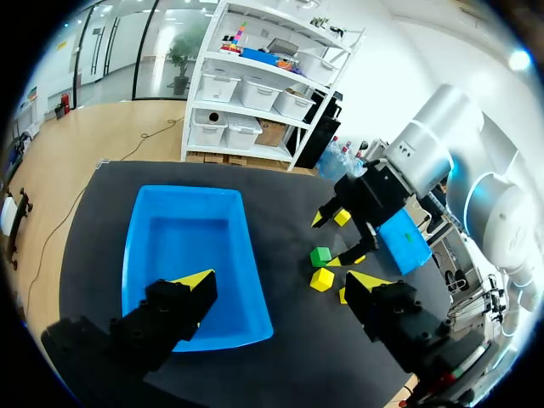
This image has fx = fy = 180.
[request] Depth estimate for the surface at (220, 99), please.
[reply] Around 116 centimetres
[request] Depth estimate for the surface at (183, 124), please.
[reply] Around 177 centimetres
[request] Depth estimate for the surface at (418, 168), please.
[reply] Around 18 centimetres
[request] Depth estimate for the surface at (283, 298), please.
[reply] Around 27 centimetres
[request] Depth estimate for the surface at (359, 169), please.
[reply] Around 175 centimetres
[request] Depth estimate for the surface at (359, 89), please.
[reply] Around 170 centimetres
